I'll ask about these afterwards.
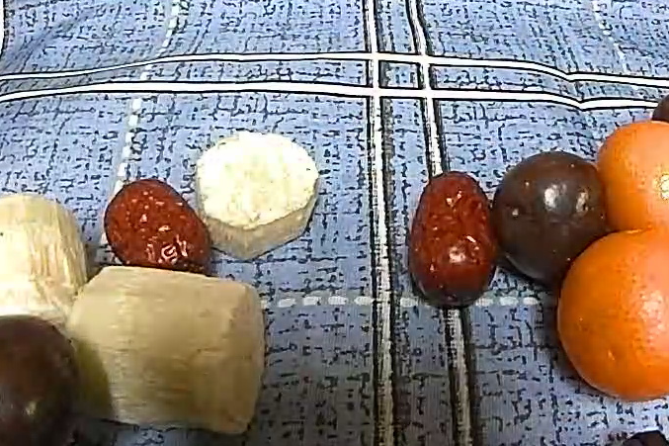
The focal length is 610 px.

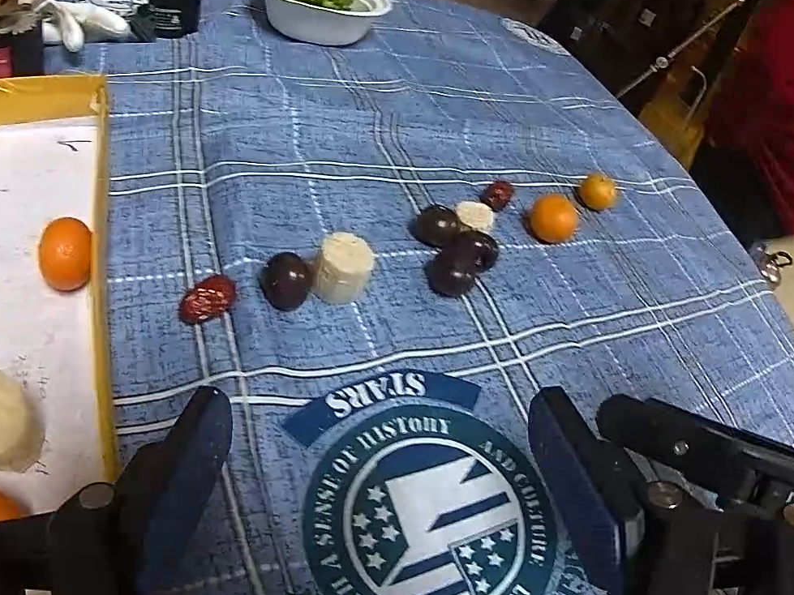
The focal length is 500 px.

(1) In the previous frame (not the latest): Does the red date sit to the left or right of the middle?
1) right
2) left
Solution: 1
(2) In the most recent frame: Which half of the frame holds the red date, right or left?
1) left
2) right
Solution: 1
